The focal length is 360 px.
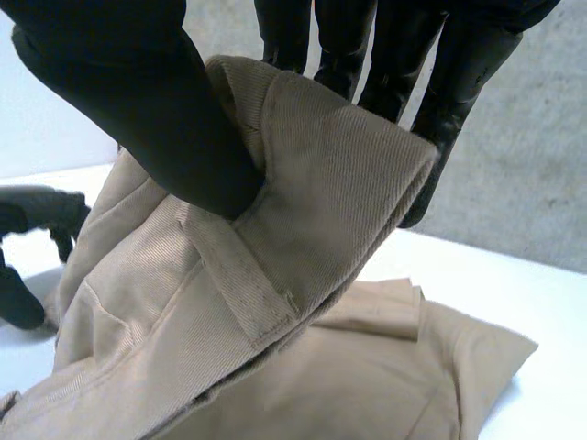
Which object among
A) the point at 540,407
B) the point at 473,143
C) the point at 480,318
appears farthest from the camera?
the point at 473,143

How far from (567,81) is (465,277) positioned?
339 mm

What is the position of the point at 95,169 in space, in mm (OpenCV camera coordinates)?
(-472, -117, 873)

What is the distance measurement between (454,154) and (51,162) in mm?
856

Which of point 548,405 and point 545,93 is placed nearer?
point 548,405

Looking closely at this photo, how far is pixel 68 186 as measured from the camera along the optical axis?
719 mm

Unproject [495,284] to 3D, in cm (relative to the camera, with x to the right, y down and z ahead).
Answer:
(30.3, 10.0, 52.9)

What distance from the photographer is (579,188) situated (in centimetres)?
57.4

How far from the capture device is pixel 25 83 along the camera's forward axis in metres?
0.745

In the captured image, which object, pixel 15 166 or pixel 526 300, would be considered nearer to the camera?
pixel 526 300

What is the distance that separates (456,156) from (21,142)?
2.877ft

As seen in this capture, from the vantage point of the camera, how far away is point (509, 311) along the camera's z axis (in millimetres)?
458

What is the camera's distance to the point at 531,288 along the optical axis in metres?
0.527

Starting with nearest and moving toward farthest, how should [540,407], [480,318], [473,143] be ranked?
[540,407] → [480,318] → [473,143]

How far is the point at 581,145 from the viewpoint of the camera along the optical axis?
56.0 cm

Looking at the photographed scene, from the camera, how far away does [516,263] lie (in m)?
0.610

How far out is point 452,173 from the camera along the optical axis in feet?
2.127

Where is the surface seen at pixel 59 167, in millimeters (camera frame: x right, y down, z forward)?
(-537, -116, 833)

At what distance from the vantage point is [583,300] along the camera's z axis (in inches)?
20.16

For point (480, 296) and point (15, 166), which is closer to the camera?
point (480, 296)

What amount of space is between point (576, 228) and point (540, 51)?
29.0 centimetres

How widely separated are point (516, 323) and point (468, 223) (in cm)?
26.3

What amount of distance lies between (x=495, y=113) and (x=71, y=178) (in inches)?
33.12
